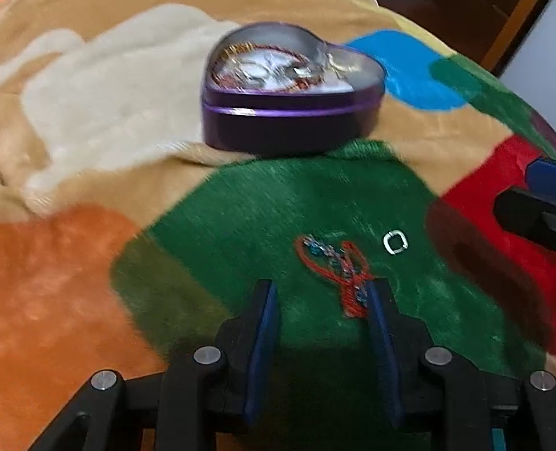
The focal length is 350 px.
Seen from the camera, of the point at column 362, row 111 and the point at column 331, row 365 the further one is the point at column 362, row 111.
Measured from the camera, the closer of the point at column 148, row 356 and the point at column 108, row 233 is the point at column 148, row 356.
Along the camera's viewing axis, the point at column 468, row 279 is fifteen centimetres out.
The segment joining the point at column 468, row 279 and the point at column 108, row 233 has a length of seventeen centimetres.
